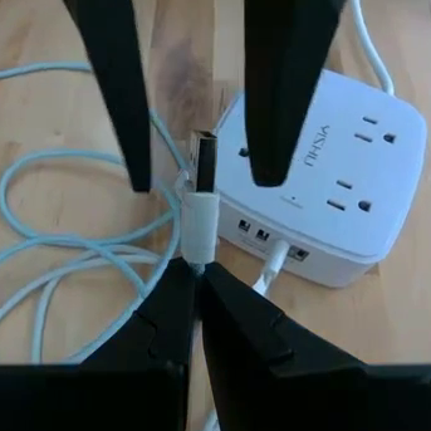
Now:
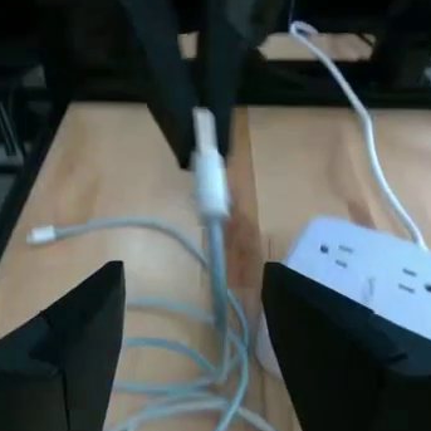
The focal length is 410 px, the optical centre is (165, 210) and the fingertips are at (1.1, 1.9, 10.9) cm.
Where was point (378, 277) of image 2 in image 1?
[334, 125]
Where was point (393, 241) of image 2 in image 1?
[359, 88]
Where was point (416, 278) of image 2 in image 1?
[376, 127]
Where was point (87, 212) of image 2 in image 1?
[16, 56]
